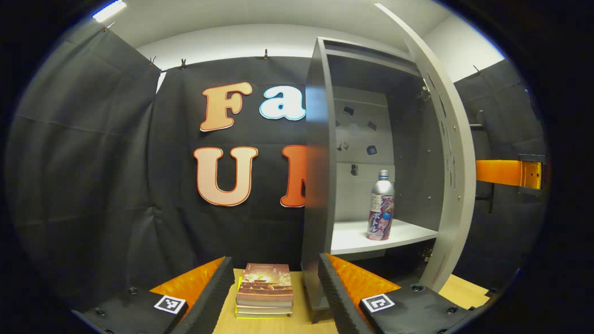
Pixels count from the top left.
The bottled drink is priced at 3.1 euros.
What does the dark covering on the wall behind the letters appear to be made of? Black fabric
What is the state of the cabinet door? The cabinet door is open.
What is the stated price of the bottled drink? 3.1 euros
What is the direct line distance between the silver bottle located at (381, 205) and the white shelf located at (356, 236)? 5.0 inches.
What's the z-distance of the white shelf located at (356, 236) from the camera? 17.9 inches.
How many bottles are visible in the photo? One bottle
